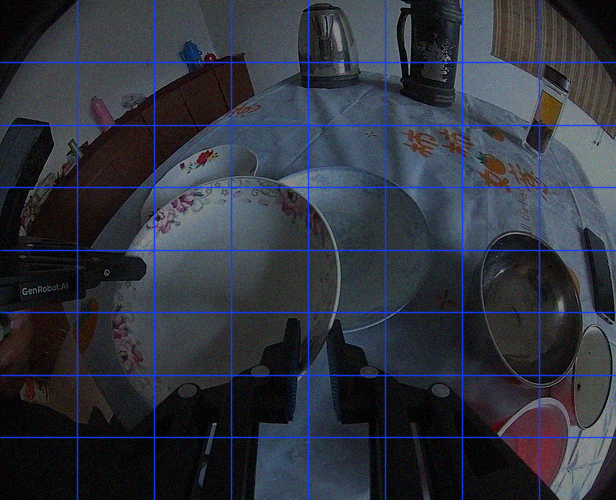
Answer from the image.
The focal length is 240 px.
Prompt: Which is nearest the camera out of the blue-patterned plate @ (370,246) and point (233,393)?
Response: point (233,393)

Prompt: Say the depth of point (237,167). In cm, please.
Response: 29.8

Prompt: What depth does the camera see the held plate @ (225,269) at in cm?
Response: 16.8

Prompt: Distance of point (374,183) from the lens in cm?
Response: 23.1

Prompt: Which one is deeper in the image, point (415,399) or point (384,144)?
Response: point (384,144)

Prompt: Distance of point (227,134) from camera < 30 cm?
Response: no

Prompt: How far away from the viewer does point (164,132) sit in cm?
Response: 143.7

